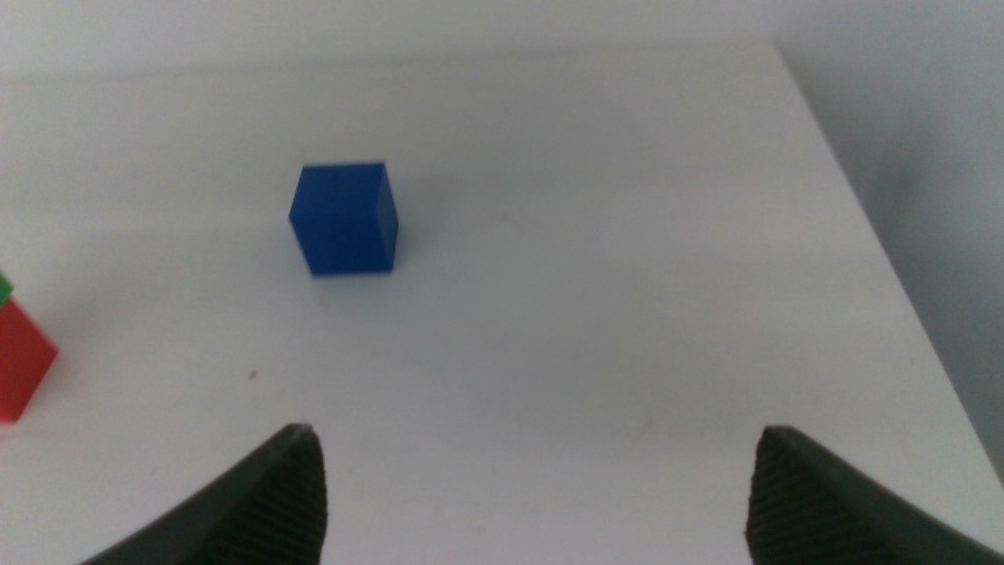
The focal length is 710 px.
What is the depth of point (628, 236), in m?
0.439
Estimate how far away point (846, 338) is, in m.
0.379
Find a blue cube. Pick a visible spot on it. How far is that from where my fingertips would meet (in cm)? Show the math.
Where the fingertips would meet: pixel (541, 470), depth ≈ 11.9 cm
Blue cube: pixel (342, 214), depth ≈ 40.2 cm
Ahead = object depth − fingertip depth = 40.2 − 11.9 = 28.3 cm
Right of the fingertips ≈ -9.7 cm
Down from the fingertips ≈ -6.9 cm
Straight-line distance = √(ahead² + right² + down²) = √(28.3² + (-9.7)² + (-6.9)²) = 30.7 cm
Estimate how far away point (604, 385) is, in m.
0.368
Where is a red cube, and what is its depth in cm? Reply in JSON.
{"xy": [29, 350], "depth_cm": 37.2}
